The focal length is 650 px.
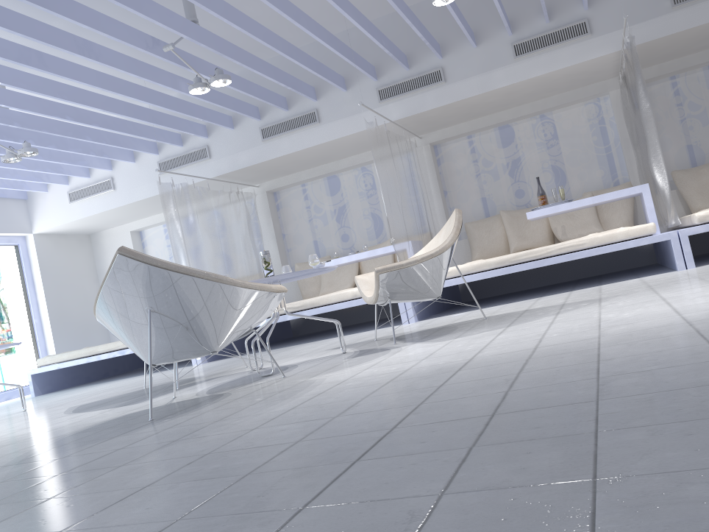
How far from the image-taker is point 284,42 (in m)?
5.55

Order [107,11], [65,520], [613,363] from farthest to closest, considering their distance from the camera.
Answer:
[107,11], [613,363], [65,520]

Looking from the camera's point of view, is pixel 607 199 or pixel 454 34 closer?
pixel 607 199

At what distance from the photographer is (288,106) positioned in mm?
7092

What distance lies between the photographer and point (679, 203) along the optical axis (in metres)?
6.65

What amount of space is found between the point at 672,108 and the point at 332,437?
21.5 ft

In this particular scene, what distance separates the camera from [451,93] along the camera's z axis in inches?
254

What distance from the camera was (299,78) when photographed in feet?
23.1

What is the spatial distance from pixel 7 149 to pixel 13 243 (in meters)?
2.76

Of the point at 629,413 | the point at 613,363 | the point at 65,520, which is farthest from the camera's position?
the point at 613,363

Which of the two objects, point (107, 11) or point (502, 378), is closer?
point (502, 378)

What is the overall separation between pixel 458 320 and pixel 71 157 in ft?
16.4

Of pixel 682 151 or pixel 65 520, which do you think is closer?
pixel 65 520

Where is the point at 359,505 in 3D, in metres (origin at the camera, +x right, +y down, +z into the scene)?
(0.01, 0.38, 1.05)

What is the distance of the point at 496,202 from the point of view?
7513 millimetres

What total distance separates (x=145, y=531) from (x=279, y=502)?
25 centimetres

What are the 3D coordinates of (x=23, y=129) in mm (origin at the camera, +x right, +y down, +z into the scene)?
(-3221, -1323, 6363)

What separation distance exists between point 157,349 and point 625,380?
7.18ft

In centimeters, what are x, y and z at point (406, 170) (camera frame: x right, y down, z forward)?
(53, -98, 667)

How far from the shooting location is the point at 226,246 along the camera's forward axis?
7.43m

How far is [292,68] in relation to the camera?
706 centimetres

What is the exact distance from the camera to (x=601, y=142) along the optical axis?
7083mm

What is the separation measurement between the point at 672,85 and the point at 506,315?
4130mm
